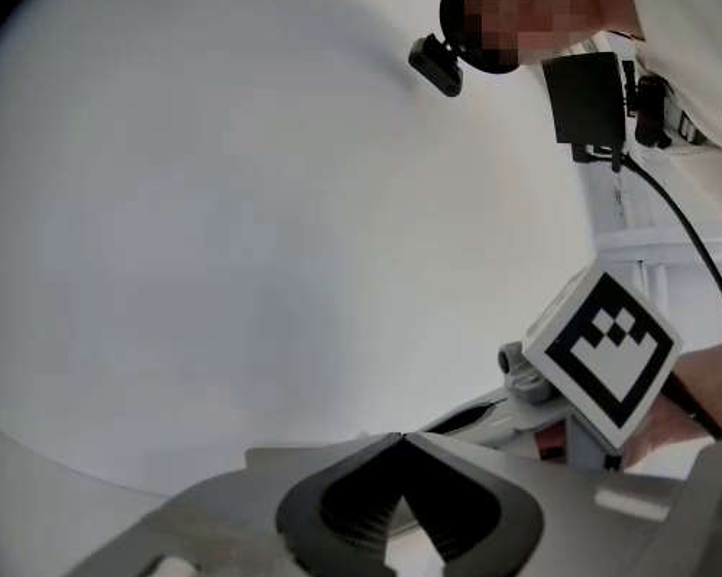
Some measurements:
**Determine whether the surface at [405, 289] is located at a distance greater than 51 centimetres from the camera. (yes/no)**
No

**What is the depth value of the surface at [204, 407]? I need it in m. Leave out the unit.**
0.173

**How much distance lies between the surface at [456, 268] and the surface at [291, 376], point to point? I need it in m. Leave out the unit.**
0.280

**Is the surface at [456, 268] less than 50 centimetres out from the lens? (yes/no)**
Yes

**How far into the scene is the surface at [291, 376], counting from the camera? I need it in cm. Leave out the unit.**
21.2

